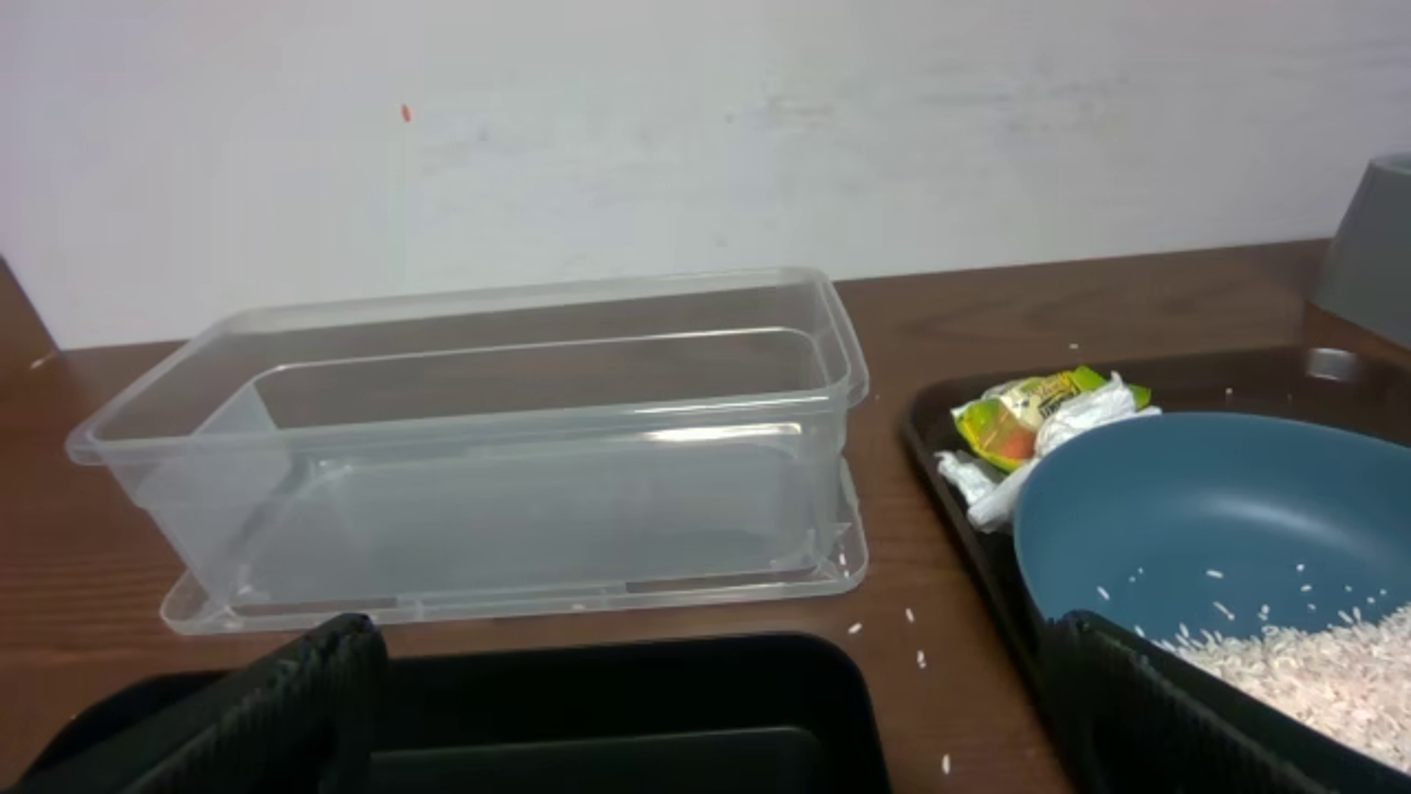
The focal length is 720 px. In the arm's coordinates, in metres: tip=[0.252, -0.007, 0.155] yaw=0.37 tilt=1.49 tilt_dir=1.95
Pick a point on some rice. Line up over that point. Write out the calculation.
Rice: pixel (1330, 676)
Going straight down, the gripper lands: below the picture
Gap right in the picture ≈ 0.215 m
Gap up in the picture ≈ 0.106 m
Picture right, in the arm's axes = (cos(yaw), sin(yaw)) = (cos(0.37), sin(0.37)) = (0.932, 0.362)
Picture up, in the arm's axes = (-sin(yaw), cos(yaw)) = (-0.362, 0.932)
Move = gap right × picture right + gap up × picture up = 0.215 × (0.932, 0.362) + 0.106 × (-0.362, 0.932) = (0.162, 0.177) m
Target = tip + move = (0.252, -0.007) + (0.162, 0.177) = (0.414, 0.170) m
Distance to move = √(0.162² + 0.177²) = 0.240 m
Already lined up (within 0.02 m)? 0.240 ≥ 0.02, so no
